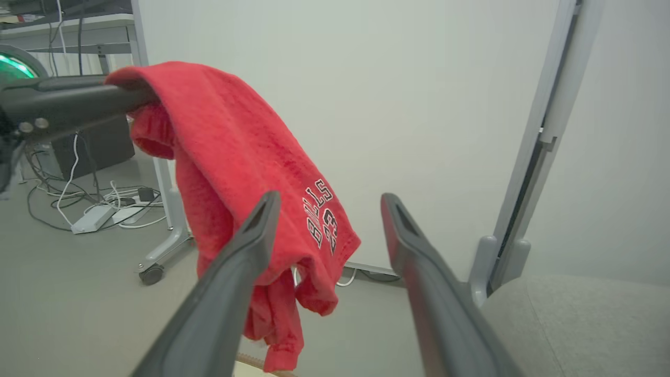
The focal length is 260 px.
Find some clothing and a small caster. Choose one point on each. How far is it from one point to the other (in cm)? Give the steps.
Clothing: pixel (212, 127), depth ~ 13.5 cm
Small caster: pixel (152, 274), depth ~ 77.1 cm
Offset in the image plane ~ 57.2 cm
Depth offset = 77.1 - 13.5 = 63.6 cm
Straight-line distance = sqrt(offset in the image plane**2 + depth offset**2) = sqrt(57.2**2 + 63.6**2) = 85.5 cm
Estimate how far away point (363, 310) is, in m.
0.72
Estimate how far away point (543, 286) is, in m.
0.35
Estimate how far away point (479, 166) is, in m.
0.59
